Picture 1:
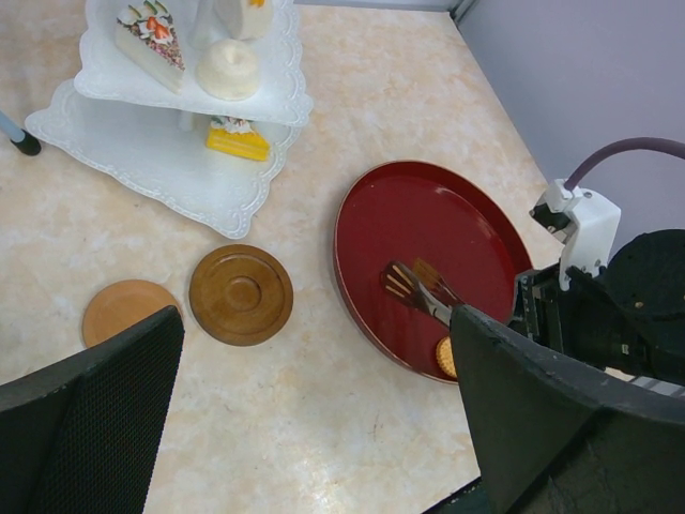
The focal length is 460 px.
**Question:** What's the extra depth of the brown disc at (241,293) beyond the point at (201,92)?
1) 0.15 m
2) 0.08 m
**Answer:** 2

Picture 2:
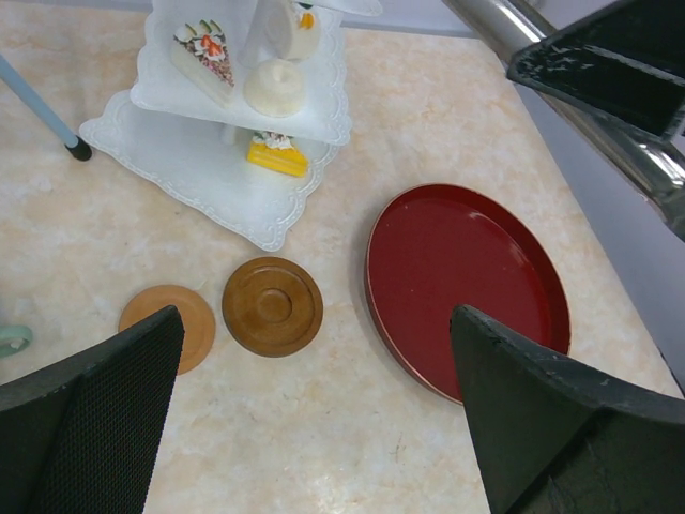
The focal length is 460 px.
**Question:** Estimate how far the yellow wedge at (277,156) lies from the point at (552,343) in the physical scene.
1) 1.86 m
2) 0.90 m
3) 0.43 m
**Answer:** 3

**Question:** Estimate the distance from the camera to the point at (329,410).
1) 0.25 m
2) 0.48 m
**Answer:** 2

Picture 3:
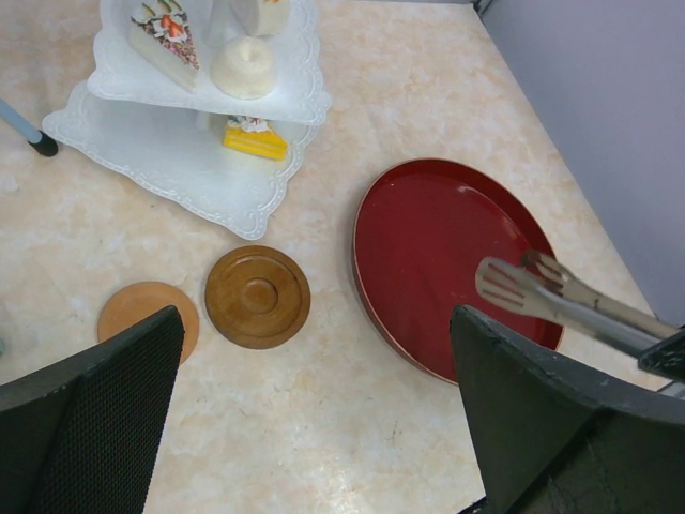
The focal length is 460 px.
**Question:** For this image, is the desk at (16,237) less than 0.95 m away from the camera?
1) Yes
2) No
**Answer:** 1

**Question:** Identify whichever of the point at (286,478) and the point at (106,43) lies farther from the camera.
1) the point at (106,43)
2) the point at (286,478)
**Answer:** 2

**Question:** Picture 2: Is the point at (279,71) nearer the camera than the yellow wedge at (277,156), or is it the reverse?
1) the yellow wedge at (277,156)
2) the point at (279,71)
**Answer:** 2

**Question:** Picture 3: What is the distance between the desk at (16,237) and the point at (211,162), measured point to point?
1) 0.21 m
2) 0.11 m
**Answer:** 1

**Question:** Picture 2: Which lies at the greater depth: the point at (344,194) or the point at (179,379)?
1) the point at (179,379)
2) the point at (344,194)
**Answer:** 2

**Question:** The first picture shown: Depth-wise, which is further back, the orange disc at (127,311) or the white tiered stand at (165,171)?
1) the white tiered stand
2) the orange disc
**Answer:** 1

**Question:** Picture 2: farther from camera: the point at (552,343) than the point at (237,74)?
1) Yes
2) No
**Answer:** 1

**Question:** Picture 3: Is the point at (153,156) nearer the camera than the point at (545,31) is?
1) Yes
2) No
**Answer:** 1

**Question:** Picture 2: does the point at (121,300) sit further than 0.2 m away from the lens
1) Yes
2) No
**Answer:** 1

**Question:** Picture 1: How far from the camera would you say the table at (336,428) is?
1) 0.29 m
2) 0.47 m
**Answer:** 2

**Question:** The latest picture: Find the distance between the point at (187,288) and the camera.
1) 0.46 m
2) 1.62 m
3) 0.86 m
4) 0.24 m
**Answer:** 1

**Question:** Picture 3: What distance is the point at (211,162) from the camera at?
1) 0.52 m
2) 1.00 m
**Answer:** 1

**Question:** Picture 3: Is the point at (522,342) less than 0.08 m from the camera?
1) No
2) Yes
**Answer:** 1

